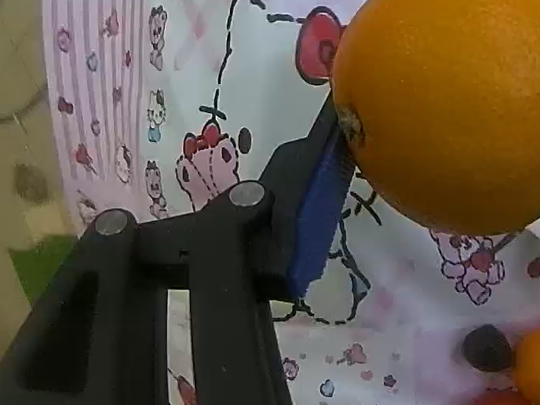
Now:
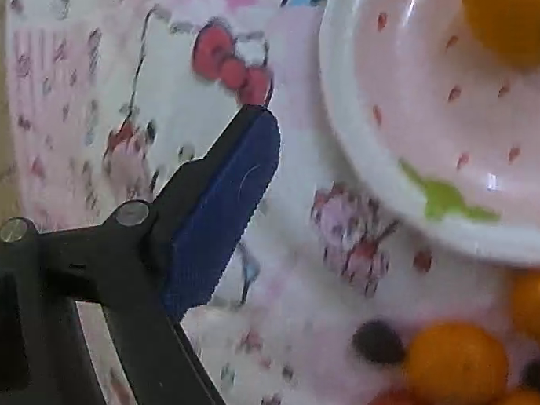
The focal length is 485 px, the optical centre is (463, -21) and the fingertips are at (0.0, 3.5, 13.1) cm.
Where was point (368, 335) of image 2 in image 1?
[475, 342]
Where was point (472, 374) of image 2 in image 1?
out of view
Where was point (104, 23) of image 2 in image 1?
out of view
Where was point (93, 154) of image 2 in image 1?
[162, 154]
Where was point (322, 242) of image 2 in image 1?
[439, 253]
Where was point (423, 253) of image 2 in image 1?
[537, 260]
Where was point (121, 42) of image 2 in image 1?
[197, 26]
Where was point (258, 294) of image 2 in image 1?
[367, 309]
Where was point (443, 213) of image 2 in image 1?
out of view
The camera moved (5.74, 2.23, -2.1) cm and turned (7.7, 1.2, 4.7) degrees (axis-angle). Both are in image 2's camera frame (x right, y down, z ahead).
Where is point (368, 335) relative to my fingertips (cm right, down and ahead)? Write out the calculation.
Match in image 1: (475, 342)
Lens distortion: too large to triangulate
Depth ~ 15.9 cm
Right of the camera ~ -4.0 cm
Down from the camera ~ 14.9 cm
Offset = (right, down, depth) - fingertips = (-4.0, 14.9, 15.9) - (0.0, 3.5, 13.1) = (-4.0, 11.4, 2.8) cm
If I closed now, would that point be between the fingertips? no
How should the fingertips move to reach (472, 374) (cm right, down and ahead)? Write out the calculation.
Match in image 1: out of view, so can't triangulate
Depth ~ 14.3 cm
Right of the camera ~ 0.4 cm
Down from the camera ~ 15.5 cm
Offset = (right, down, depth) - fingertips = (0.4, 15.5, 14.3) - (0.0, 3.5, 13.1) = (0.4, 12.0, 1.2) cm
If I closed now, would that point be between the fingertips? no
